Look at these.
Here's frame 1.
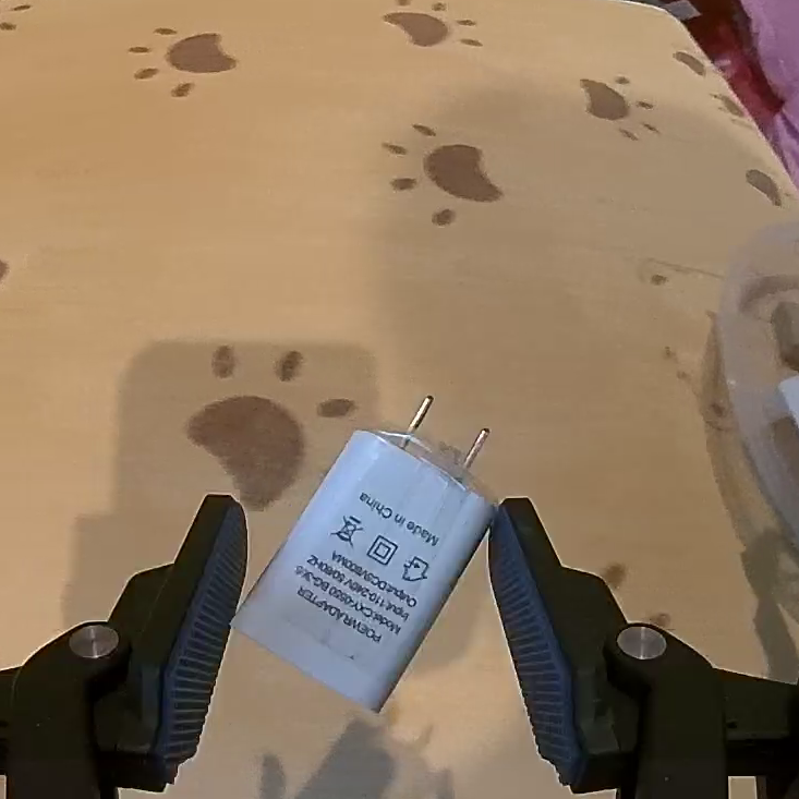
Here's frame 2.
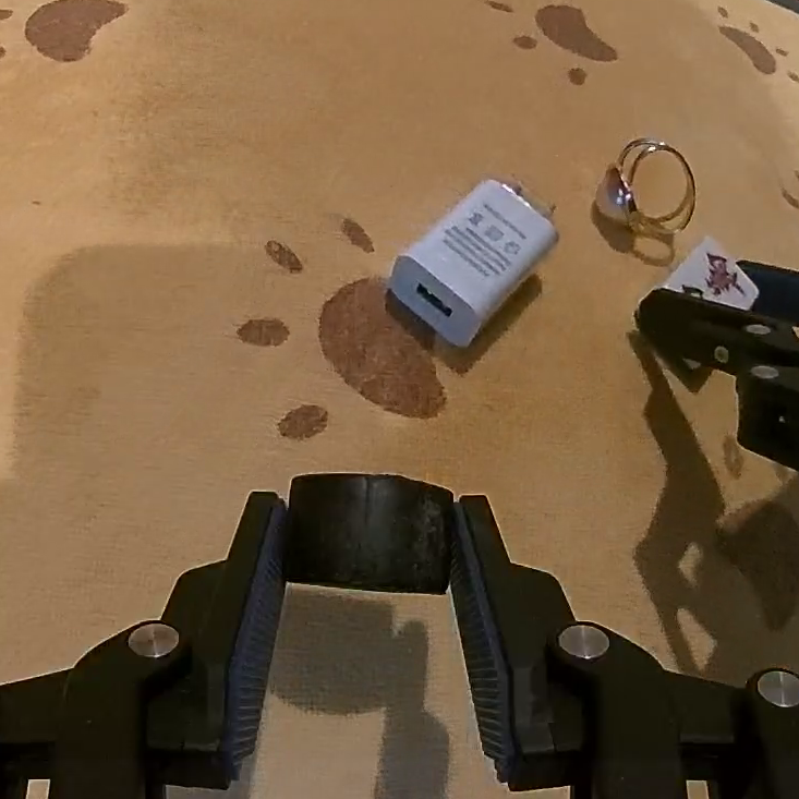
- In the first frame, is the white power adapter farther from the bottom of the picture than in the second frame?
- No.
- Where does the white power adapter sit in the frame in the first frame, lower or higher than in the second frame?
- Lower.
